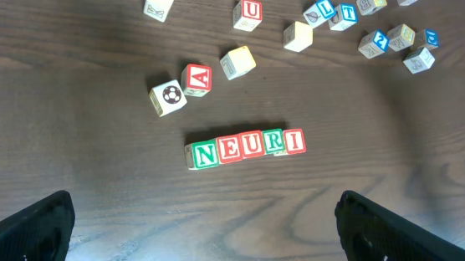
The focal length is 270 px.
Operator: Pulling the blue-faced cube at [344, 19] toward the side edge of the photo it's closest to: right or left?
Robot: Right
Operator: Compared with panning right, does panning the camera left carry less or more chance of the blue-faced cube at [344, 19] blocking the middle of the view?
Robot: Less
